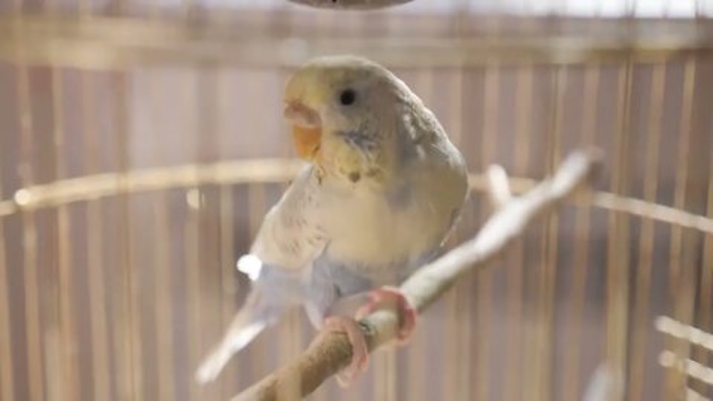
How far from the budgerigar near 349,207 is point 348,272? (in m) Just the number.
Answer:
0.034
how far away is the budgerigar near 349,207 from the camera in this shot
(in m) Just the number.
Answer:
0.509
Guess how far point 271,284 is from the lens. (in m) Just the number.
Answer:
0.558
